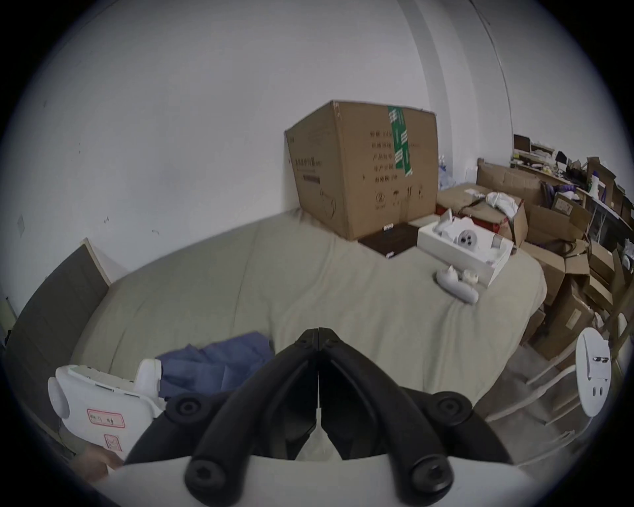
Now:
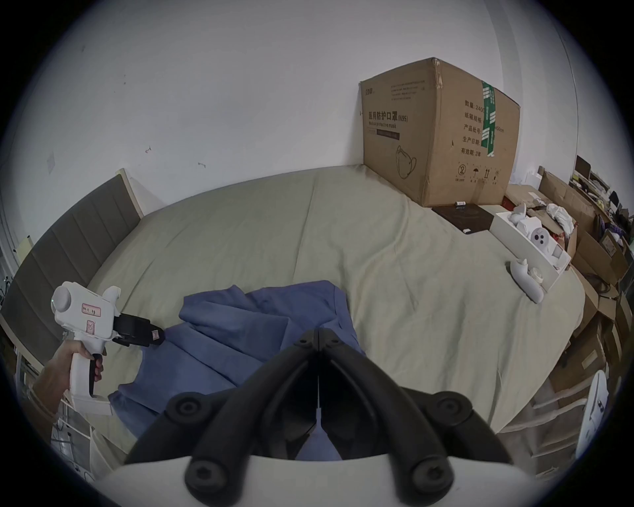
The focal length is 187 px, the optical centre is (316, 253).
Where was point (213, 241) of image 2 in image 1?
[171, 307]
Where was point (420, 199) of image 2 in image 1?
[346, 234]
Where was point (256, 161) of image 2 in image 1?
[202, 222]
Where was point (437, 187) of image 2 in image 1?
[358, 221]
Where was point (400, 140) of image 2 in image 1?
[320, 183]
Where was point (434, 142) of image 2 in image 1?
[345, 182]
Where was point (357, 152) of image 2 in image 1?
[292, 197]
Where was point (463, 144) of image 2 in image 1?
[376, 173]
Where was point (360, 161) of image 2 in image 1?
[297, 205]
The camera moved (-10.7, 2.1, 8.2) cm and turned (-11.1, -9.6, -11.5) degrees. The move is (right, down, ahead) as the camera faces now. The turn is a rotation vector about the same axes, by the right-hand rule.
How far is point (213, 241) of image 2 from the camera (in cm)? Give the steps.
Match in image 1: (171, 307)
Lens distortion: too large to triangulate
Estimated depth ~ 49.8 cm
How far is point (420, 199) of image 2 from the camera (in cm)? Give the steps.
Match in image 1: (346, 234)
Lens distortion: too large to triangulate
Estimated depth ~ 56.2 cm
